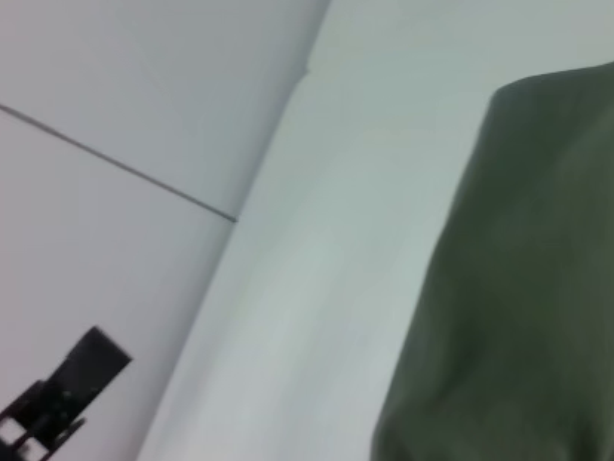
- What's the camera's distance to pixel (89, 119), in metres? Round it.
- Roughly 0.84 m.
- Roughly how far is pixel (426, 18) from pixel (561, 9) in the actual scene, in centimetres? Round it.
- Roughly 19 cm.
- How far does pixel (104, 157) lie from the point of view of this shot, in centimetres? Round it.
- Roughly 85 cm.
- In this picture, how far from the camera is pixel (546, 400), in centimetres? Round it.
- Roughly 33 cm.
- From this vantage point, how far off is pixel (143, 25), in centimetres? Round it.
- Roughly 86 cm.
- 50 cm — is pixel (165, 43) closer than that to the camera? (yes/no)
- No.
